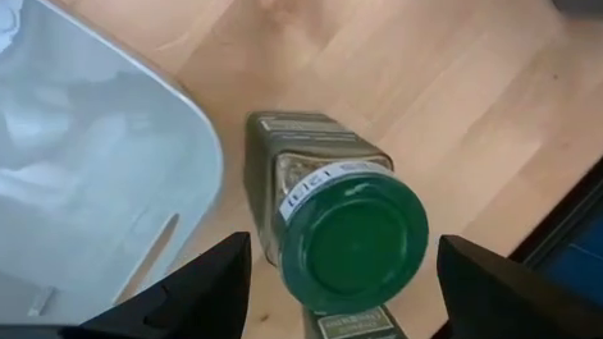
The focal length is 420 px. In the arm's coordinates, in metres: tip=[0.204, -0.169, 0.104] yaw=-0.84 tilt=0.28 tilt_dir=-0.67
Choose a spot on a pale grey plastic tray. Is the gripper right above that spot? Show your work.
Pale grey plastic tray: at (39, 178)
Where the gripper would land: (322, 238)
Gap right in the image ~ -0.104 m
Gap up in the image ~ -0.004 m
Image right, in the arm's axes = (cos(yaw), sin(yaw)) = (cos(-0.84), sin(-0.84)) = (0.667, -0.745)
Image up, in the arm's axes = (-sin(yaw), cos(yaw)) = (0.745, 0.667)
Move = gap right * image right + gap up * image up = -0.104 * (0.667, -0.745) + (-0.004) * (0.745, 0.667) = (-0.072, 0.075) m
Goal = tip + move = (0.204, -0.169) + (-0.072, 0.075) = (0.132, -0.094) m
Length of the move = sqrt((-0.072)**2 + 0.075**2) = 0.104 m
Lined up (within 0.02 m)? 0.104 >= 0.02, so no
